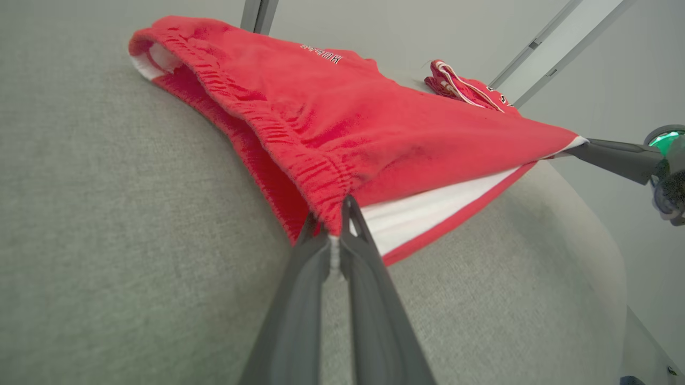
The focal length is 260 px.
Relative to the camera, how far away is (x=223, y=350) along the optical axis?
0.11m

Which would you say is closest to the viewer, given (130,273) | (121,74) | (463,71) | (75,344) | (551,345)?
(75,344)

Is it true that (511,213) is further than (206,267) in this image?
Yes

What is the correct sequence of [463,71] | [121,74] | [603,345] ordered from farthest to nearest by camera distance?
[463,71]
[603,345]
[121,74]

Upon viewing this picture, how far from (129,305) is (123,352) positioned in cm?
1.7

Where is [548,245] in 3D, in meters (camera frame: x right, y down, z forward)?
(0.249, 0.072, 0.304)

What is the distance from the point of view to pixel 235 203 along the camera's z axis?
0.15 meters

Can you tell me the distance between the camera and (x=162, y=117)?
6.78 inches

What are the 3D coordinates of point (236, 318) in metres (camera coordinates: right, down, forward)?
(-0.047, 0.060, 0.117)

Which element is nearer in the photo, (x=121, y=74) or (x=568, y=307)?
(x=121, y=74)

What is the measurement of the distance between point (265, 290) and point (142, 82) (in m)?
0.17

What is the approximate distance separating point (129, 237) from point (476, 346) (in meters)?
0.21

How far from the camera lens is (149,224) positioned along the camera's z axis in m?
0.13

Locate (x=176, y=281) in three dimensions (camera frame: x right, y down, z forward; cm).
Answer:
(-7.3, 4.3, 11.6)

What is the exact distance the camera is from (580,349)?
226 millimetres

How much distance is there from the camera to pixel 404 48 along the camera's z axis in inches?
26.91

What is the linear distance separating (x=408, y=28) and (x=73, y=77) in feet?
2.19

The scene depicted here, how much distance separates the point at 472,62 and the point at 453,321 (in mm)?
880

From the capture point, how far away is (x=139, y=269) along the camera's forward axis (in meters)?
0.11

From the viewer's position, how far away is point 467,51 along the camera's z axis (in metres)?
0.78

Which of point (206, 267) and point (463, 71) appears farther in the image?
point (463, 71)

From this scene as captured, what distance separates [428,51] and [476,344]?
746 millimetres

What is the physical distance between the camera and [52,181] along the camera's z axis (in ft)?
0.39
